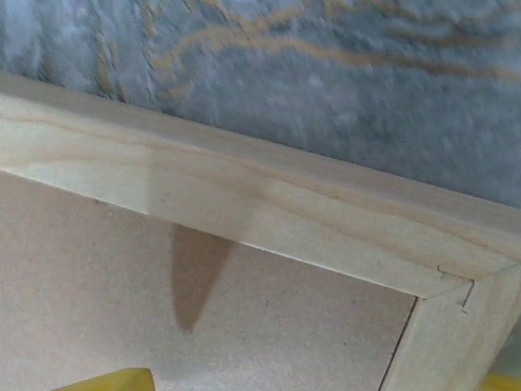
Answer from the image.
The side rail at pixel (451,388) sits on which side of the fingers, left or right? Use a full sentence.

Relative to my fingers, the side rail at pixel (451,388) is on my right.

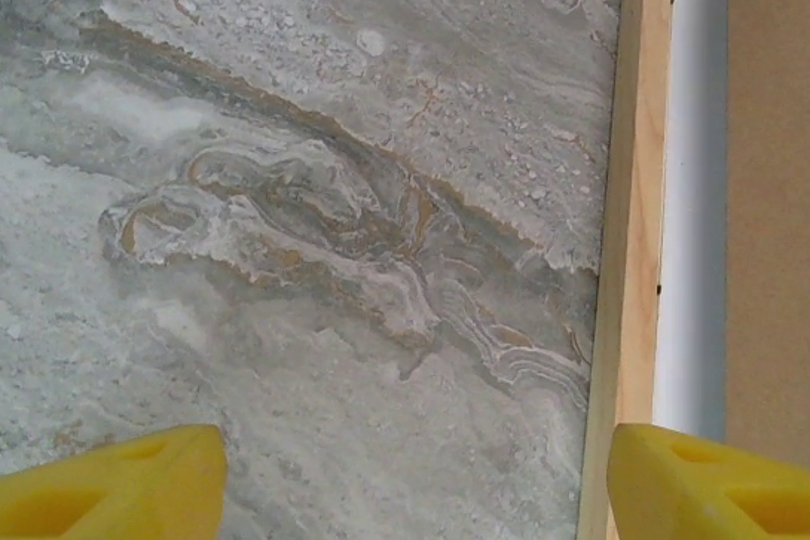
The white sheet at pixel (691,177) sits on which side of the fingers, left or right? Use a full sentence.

Relative to my fingers, the white sheet at pixel (691,177) is on my right.

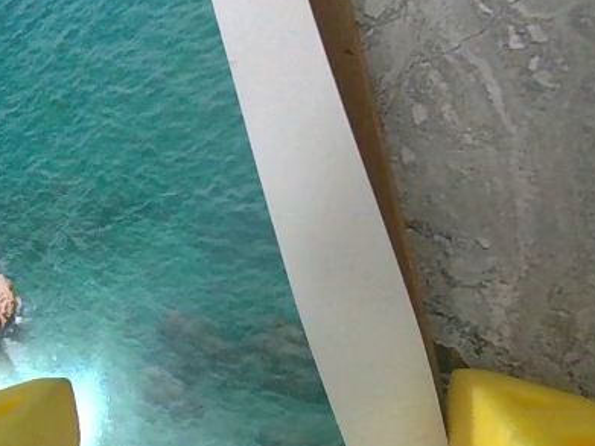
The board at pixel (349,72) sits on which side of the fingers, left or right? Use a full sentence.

Relative to my fingers, the board at pixel (349,72) is on my right.

